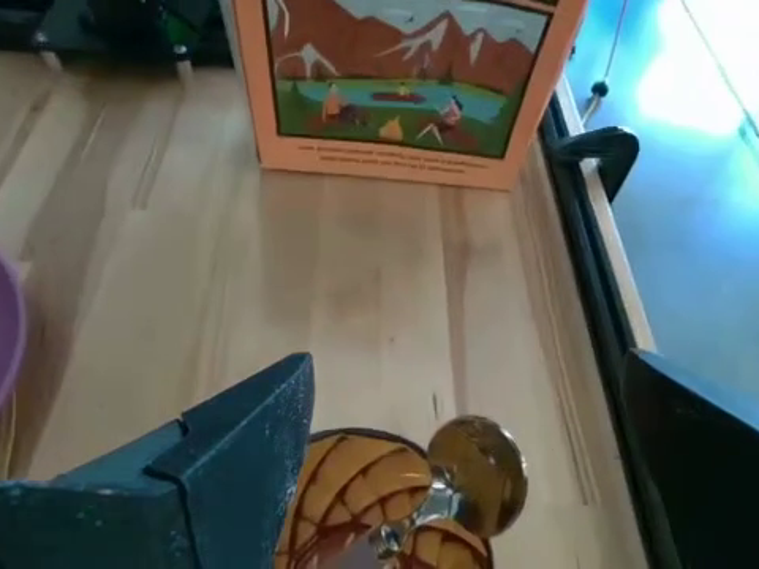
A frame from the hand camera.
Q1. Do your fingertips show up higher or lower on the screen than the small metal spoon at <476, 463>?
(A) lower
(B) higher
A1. B

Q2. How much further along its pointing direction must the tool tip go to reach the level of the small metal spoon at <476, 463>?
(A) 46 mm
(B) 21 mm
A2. B

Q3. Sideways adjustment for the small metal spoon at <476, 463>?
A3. right 5 mm

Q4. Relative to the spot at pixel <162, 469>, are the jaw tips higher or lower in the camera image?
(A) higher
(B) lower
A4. A

